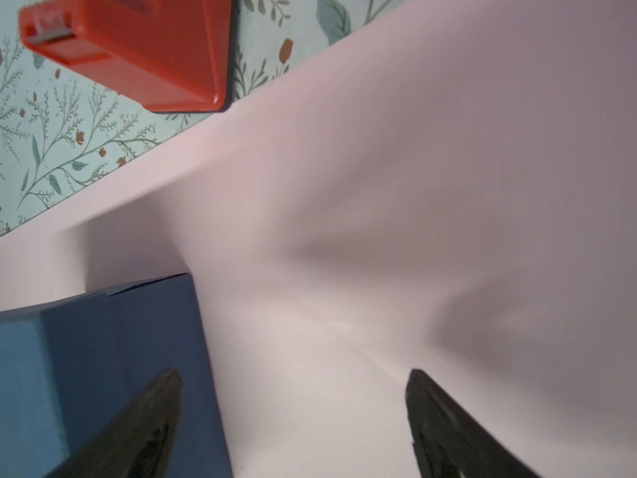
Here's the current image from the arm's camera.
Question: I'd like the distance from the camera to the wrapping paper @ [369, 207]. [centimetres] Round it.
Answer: 12 cm.

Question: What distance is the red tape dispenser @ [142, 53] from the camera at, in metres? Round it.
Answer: 0.10 m.

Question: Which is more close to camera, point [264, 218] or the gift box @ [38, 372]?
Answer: The gift box @ [38, 372].

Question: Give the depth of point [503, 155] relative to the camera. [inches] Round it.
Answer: 4 in.

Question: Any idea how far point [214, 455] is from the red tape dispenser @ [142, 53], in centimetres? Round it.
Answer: 20 cm.

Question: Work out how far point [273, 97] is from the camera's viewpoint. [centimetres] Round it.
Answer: 13 cm.

